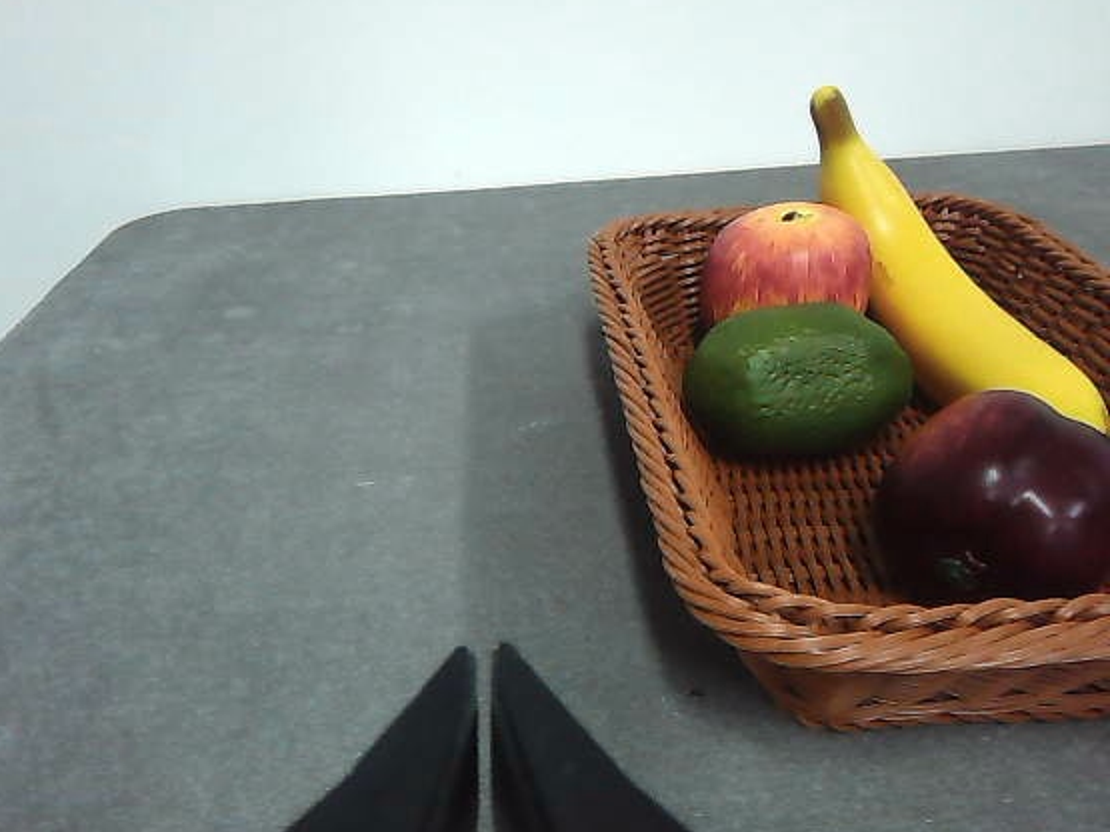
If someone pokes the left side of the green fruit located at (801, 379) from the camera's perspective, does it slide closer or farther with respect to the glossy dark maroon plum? closer
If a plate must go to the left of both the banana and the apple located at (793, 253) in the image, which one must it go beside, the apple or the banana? the apple
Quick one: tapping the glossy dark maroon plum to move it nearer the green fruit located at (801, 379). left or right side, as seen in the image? right
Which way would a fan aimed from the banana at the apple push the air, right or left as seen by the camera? left
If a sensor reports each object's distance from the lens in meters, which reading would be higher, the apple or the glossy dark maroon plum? the apple
